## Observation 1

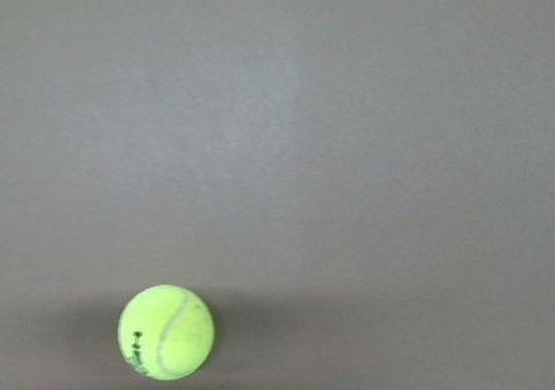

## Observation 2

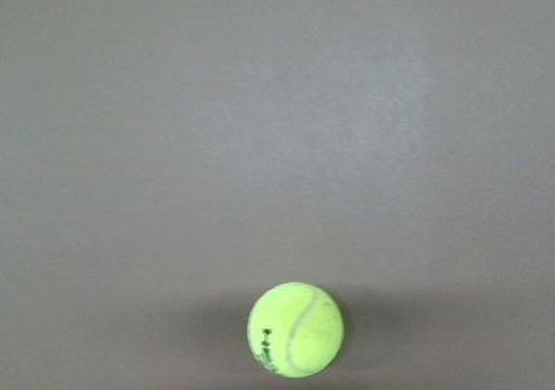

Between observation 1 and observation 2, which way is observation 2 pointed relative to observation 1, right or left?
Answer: Left
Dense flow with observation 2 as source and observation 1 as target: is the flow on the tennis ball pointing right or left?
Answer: Left
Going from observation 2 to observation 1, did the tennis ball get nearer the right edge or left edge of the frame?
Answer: Left edge
